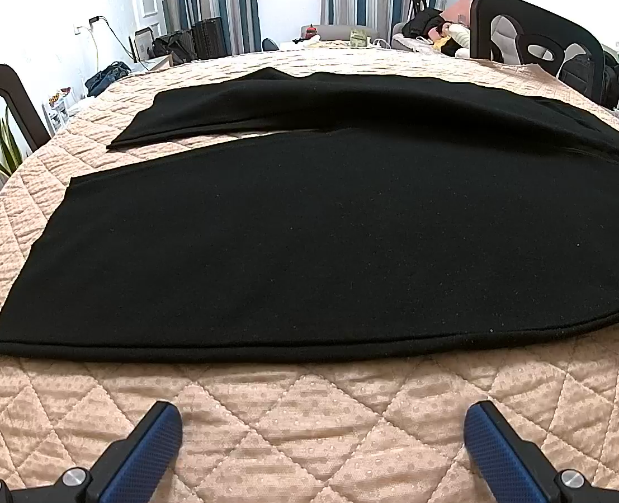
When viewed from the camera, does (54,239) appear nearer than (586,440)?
No

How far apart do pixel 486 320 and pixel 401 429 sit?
57mm

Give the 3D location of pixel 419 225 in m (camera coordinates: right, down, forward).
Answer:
(0.054, -0.014, 0.163)

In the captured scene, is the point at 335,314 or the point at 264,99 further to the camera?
the point at 264,99

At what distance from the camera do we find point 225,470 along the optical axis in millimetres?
91

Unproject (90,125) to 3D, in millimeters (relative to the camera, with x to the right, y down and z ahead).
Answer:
(-267, -166, 343)

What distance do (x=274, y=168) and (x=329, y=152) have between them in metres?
0.037

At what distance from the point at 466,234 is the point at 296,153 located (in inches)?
4.54

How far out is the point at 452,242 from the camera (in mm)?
154

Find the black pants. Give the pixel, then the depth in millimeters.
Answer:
(326, 244), 155 millimeters

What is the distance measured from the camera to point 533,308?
126 millimetres

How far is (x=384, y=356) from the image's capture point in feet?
0.389

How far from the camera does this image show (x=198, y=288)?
0.464 ft

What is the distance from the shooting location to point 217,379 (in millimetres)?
116

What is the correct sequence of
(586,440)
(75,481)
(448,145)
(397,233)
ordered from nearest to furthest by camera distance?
1. (75,481)
2. (586,440)
3. (397,233)
4. (448,145)

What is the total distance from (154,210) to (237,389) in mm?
121

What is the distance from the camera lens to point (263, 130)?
0.253 m

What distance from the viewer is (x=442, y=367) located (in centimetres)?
11.6
